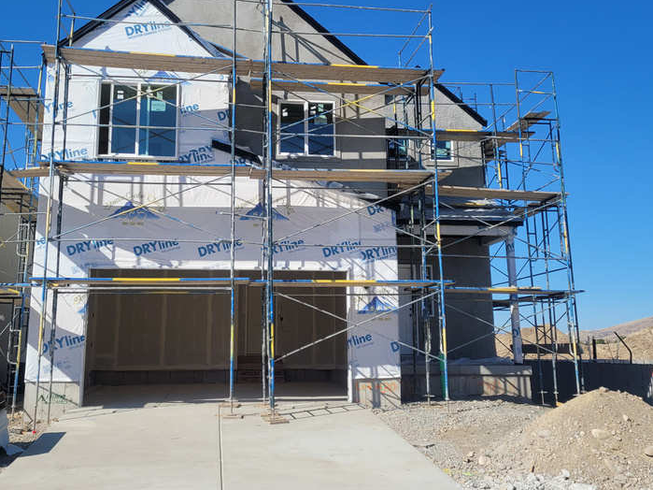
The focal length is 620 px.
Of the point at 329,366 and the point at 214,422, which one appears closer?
the point at 214,422

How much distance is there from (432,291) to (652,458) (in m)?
5.92

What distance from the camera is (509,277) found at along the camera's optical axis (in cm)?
1628

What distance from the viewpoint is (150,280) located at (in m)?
10.8

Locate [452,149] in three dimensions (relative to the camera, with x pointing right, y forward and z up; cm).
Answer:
(378, 1870, 289)

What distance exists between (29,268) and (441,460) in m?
11.8

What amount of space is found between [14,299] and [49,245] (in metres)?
2.19

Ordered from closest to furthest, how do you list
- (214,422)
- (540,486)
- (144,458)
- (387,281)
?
(540,486), (144,458), (214,422), (387,281)

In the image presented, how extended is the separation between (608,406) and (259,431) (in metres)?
5.13

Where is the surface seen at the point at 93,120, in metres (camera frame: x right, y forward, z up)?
(-4.79, 12.46, 2.57)

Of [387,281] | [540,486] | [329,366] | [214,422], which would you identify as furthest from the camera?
[329,366]

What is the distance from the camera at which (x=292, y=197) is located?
12916mm

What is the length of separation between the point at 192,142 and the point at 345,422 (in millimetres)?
6304

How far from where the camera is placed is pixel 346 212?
13.0 metres

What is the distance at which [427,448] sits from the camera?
30.0ft

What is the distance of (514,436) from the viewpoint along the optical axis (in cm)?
900

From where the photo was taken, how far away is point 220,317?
16161mm

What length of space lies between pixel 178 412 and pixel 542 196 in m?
9.66

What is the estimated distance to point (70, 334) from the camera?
1156 centimetres

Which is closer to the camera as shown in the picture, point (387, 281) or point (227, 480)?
point (227, 480)

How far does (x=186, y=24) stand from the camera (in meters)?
12.9

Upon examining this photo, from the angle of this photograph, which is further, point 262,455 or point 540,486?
point 262,455

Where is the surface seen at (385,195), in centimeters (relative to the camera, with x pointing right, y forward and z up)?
(127, 1350, 107)
